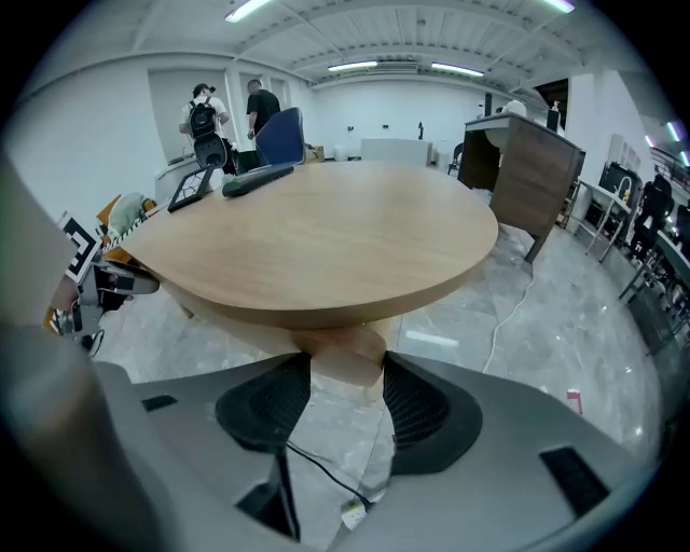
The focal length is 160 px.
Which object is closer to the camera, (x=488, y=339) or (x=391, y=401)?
(x=391, y=401)

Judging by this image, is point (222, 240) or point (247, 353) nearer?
point (222, 240)

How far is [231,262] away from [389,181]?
213 mm

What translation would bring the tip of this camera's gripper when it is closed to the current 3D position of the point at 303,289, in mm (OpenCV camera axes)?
(-11, -46, -37)

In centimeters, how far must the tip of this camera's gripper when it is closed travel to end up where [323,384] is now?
40.1

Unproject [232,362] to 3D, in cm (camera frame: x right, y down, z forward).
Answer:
(-37.8, 30.4, 44.1)

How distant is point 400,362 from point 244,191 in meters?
0.30

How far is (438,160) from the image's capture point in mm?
3672

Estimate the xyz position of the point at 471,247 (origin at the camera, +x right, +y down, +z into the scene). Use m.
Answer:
(0.078, -0.016, 0.084)

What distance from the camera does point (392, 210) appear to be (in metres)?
0.13

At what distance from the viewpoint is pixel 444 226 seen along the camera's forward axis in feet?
0.34

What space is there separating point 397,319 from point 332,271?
530mm

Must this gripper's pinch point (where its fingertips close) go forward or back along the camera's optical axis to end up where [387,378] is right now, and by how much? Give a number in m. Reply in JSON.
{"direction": "back", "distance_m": 0.019}

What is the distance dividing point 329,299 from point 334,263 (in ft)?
0.07

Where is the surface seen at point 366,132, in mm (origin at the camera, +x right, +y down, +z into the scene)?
(642, -4179, 3876)

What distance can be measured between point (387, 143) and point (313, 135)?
4.14 metres

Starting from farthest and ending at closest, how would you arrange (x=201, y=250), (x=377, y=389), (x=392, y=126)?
(x=392, y=126)
(x=377, y=389)
(x=201, y=250)

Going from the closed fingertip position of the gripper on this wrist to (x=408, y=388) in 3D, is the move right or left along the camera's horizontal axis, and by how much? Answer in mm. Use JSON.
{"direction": "right", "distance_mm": 38}

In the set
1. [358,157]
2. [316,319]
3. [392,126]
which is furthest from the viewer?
[358,157]

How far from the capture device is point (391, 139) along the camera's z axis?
1.39 m

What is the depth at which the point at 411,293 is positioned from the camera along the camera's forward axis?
2.52 inches

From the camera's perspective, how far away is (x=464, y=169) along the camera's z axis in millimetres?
1047

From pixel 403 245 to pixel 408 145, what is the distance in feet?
6.41

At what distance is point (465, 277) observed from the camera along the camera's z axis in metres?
0.07

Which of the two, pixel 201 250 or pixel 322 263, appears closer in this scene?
pixel 322 263

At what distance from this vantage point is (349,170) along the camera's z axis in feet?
0.94

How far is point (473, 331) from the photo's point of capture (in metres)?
0.47
